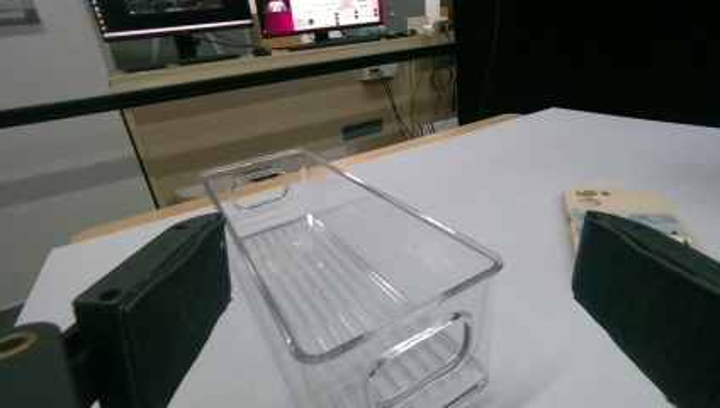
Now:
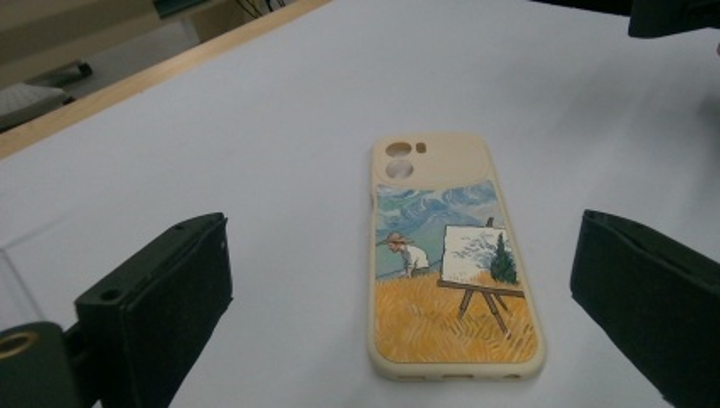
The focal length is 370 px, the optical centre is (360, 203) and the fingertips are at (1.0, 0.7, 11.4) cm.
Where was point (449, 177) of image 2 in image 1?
[633, 209]
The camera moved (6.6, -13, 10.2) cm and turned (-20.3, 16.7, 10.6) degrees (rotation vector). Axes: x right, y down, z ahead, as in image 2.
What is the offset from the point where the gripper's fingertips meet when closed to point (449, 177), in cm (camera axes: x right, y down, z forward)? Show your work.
In image 1: (633, 209)
Lens distortion: small
Without the rotation = (633, 209) rotated by (20.3, -16.7, -10.6) degrees = (491, 44)
Parallax in y = 44 - 177 = -133 px
Pixels from centre = 44 - 203 = -159 px
Depth = (focal length * move down - pixels from centre * move ahead) / parallax = (370 * (-13) - (-159) * 10.2) / (-133) = (-4810 - (-1621.8)) / (-133) = -3188.2 / (-133) = 24.0 cm
Right of the camera = (x - centre x) * depth / focal length = (449 - 360) * 24.0 / 370 = 5.8 cm
Down from the camera = (y - centre y) * depth / focal length = (177 - 203) * 24.0 / 370 = -1.7 cm
Offset = (right, down, depth) - fingertips = (5.8, -1.7, 24.0) - (1.0, 0.7, 11.4) = (4.8, -2.4, 12.6) cm
Between the fingers? no
